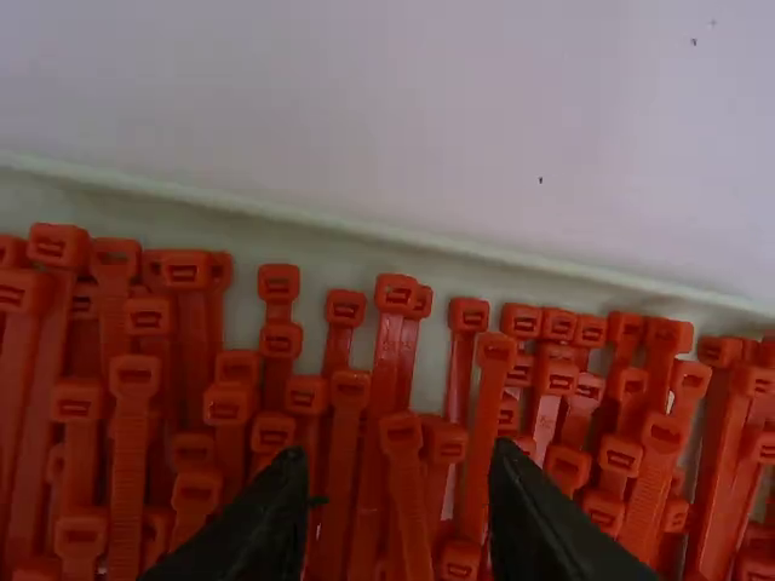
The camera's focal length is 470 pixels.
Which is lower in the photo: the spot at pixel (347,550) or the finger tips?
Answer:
the spot at pixel (347,550)
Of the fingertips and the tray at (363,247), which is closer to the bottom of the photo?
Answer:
the fingertips
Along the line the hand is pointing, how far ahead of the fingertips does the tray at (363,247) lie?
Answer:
approximately 3.6 centimeters
